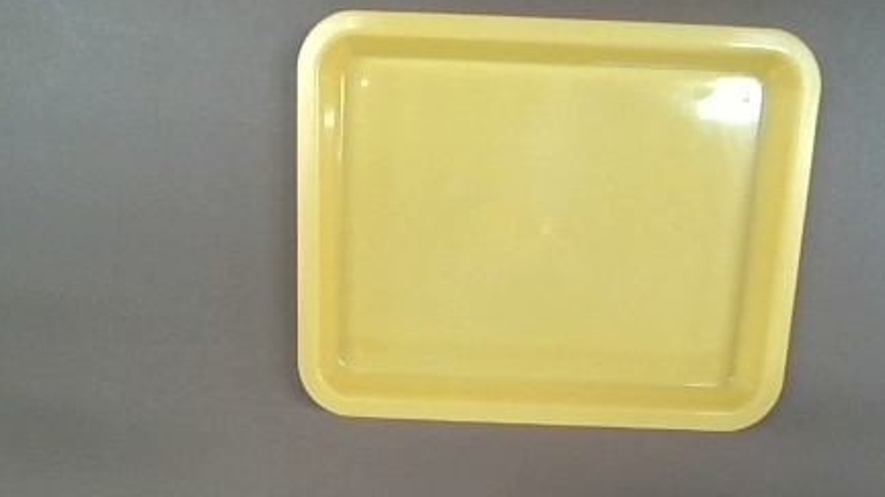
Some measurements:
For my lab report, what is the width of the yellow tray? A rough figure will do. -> 13 inches
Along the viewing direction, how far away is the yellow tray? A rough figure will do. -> 20 inches
